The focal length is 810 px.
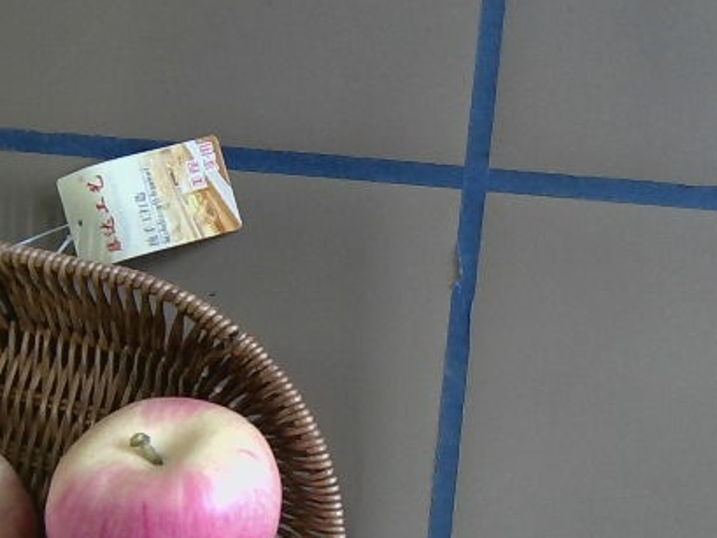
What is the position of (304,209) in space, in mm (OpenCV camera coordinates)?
(-23, -26, 354)

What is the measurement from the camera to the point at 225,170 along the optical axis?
357 millimetres

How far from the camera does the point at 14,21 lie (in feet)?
1.22

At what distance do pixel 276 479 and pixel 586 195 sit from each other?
17.1cm

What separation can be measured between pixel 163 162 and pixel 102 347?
8.3 centimetres

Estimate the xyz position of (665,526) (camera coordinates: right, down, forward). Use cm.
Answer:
(13.1, 11.0, 33.3)

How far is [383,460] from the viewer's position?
0.35m

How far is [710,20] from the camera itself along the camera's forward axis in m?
0.33

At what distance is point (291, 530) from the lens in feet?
1.08

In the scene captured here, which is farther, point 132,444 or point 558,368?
point 558,368

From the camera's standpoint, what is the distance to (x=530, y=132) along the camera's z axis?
341 millimetres

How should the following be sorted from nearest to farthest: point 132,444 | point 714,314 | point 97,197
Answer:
point 132,444
point 714,314
point 97,197

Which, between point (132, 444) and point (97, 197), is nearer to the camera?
point (132, 444)

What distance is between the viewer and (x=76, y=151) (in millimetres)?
367

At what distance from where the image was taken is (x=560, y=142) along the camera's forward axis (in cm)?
33.9

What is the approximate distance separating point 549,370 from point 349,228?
10.5 cm

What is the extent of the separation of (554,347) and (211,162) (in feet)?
0.55

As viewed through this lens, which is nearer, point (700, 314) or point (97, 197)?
point (700, 314)

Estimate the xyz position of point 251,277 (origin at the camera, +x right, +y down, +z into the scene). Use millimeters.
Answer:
(-46, 4, 357)

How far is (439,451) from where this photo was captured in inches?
13.64

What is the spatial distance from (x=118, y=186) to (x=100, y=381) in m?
0.08

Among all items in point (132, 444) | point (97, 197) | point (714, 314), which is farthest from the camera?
point (97, 197)

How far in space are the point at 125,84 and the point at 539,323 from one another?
0.21 m
